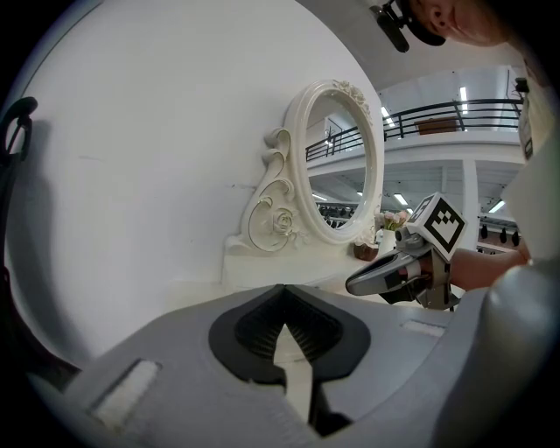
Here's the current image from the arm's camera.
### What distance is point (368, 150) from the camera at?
Roughly 55.7cm.

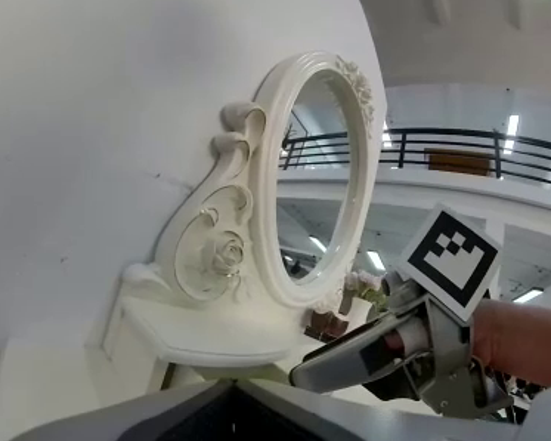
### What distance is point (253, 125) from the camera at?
Roughly 34.9cm.

